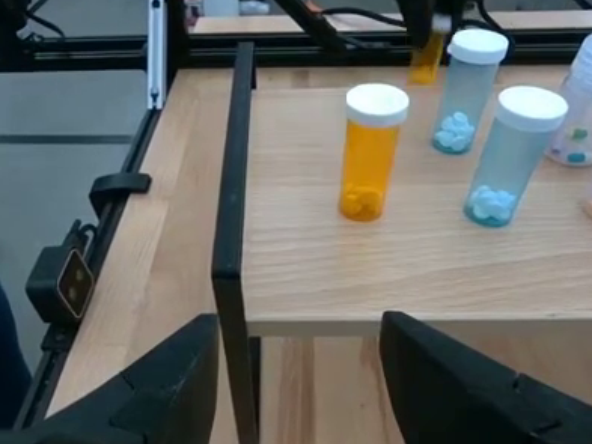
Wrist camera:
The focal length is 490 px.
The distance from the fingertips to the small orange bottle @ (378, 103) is 13.0 centimeters.
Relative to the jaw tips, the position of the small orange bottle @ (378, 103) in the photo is higher.
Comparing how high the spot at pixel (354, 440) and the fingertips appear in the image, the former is lower.
